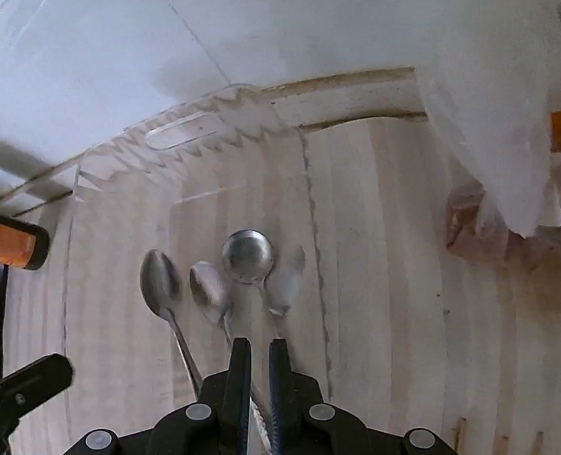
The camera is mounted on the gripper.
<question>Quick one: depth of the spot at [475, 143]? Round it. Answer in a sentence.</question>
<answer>The spot at [475, 143] has a depth from the camera of 14 cm.</answer>
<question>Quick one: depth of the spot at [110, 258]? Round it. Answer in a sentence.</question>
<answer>The spot at [110, 258] has a depth from the camera of 27 cm.</answer>
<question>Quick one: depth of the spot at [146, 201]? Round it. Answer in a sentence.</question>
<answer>The spot at [146, 201] has a depth from the camera of 27 cm.</answer>
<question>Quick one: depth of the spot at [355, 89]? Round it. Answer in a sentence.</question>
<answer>The spot at [355, 89] has a depth from the camera of 20 cm.</answer>
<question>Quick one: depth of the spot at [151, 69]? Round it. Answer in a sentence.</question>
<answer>The spot at [151, 69] has a depth from the camera of 18 cm.</answer>
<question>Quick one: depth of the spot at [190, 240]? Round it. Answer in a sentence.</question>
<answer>The spot at [190, 240] has a depth from the camera of 25 cm.</answer>
